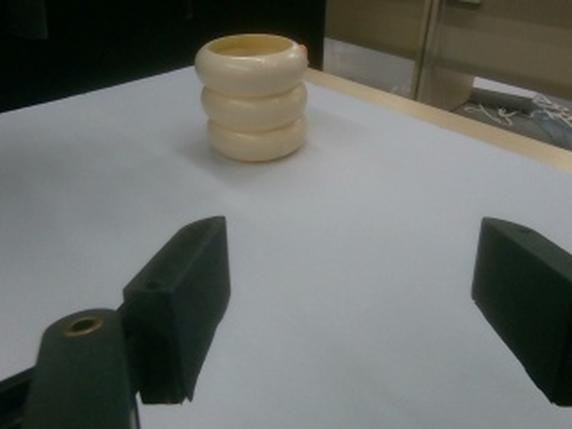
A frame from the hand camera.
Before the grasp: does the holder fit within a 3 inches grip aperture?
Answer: No
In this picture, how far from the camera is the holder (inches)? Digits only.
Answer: 13.2
